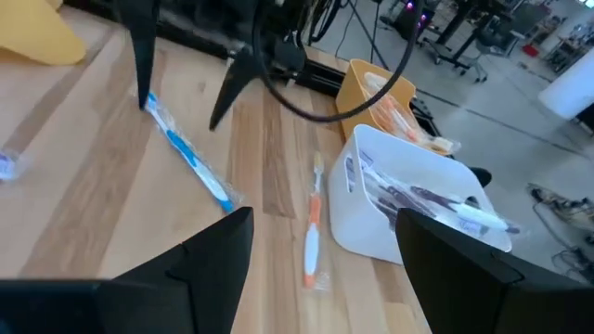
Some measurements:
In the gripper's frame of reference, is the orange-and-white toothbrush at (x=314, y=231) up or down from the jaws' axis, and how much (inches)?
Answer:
down 5.0
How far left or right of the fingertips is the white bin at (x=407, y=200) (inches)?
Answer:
right 4.7
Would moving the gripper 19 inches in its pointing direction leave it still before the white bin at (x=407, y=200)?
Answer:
No.
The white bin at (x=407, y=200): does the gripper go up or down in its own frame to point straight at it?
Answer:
down
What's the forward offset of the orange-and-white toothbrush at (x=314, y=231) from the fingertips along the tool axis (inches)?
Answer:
7.5
